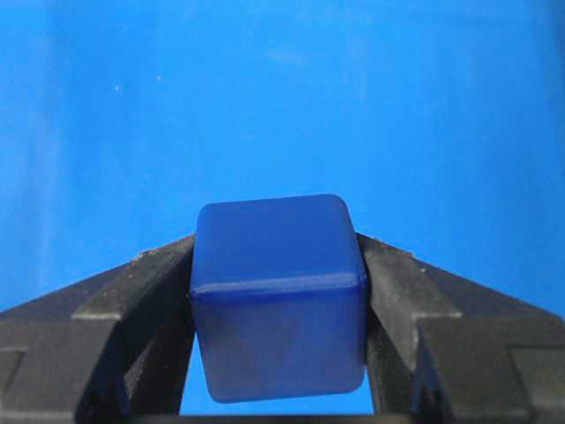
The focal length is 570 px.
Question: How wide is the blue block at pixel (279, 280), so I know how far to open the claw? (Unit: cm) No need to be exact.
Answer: 3 centimeters

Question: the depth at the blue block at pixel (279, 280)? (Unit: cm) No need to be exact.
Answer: 11 centimeters

